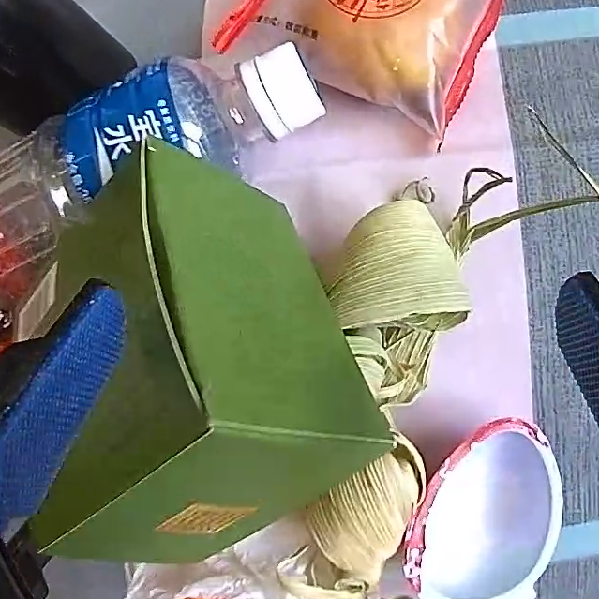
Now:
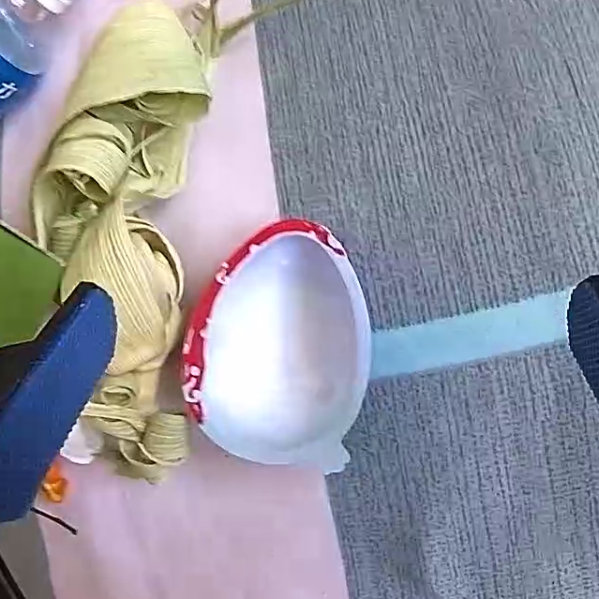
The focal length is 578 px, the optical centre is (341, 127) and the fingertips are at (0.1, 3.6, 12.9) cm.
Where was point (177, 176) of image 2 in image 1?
[420, 378]
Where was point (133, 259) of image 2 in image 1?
[385, 479]
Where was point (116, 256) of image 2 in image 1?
[369, 482]
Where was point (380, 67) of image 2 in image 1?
out of view
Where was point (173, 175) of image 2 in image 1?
[417, 377]
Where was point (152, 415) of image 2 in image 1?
out of view
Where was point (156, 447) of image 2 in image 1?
out of view
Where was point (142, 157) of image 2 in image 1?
[392, 363]
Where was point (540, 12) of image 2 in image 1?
out of view
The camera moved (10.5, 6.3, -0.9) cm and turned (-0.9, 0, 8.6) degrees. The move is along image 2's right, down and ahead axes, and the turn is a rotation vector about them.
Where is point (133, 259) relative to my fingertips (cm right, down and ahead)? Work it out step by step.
Same point in image 1: (385, 479)
Lens distortion: too large to triangulate
Estimated depth ≈ 16.5 cm
Right of the camera ≈ -6.3 cm
Down from the camera ≈ 4.0 cm
From the fingertips = (right, down, depth) − fingertips = (-6.3, 4.0, 16.5) − (0.1, 3.6, 12.9) = (-6.4, 0.4, 3.6) cm
If I closed now, would that point be between the fingertips? no
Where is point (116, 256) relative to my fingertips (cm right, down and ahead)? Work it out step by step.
Same point in image 1: (369, 482)
Lens distortion: too large to triangulate
Estimated depth ≈ 16.4 cm
Right of the camera ≈ -6.9 cm
Down from the camera ≈ 3.9 cm
From the fingertips = (right, down, depth) − fingertips = (-6.9, 3.9, 16.4) − (0.1, 3.6, 12.9) = (-7.0, 0.3, 3.5) cm
If I closed now, would that point be between the fingertips? no
